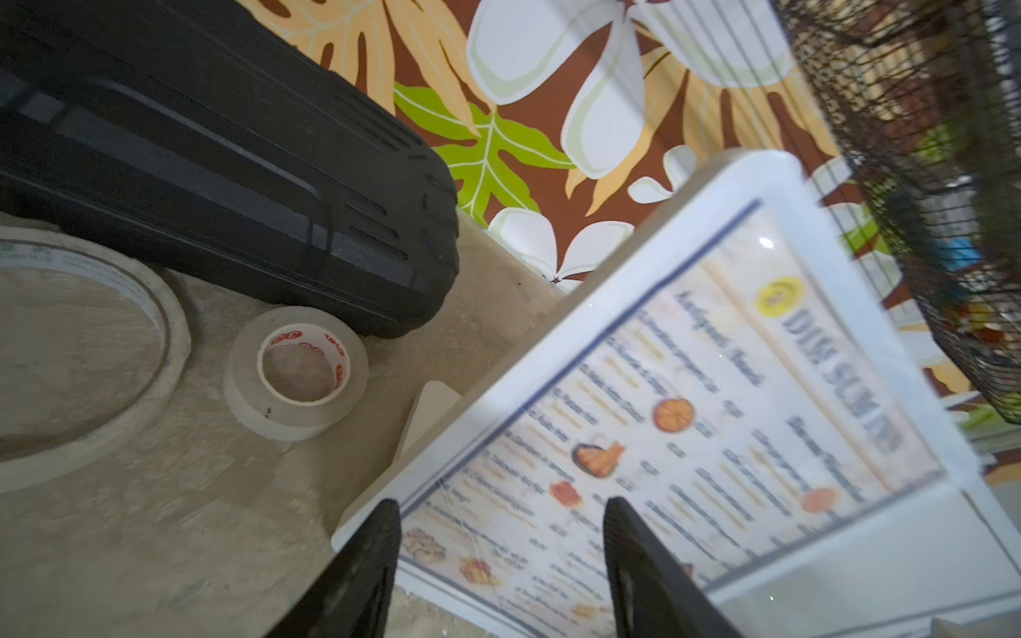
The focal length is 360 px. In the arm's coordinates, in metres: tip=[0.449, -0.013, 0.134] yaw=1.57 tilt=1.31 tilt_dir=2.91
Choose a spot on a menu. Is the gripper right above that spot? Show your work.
Menu: at (725, 413)
Where the gripper would land: (336, 582)
Gap right in the picture ≈ 0.066 m
Gap up in the picture ≈ 0.035 m
Picture right, in the arm's axes = (cos(yaw), sin(yaw)) = (cos(1.57), sin(1.57)) = (0.001, 1.000)
Picture up, in the arm's axes = (-sin(yaw), cos(yaw)) = (-1.000, 0.001)
Move = gap right × picture right + gap up × picture up = 0.066 × (0.001, 1.000) + 0.035 × (-1.000, 0.001) = (-0.035, 0.066) m
Target = tip + move = (0.449, -0.013) + (-0.035, 0.066) = (0.414, 0.053) m
Length of the move = √((-0.035)² + 0.066²) = 0.075 m
Lined up (within 0.02 m)? 0.075 ≥ 0.02, so no
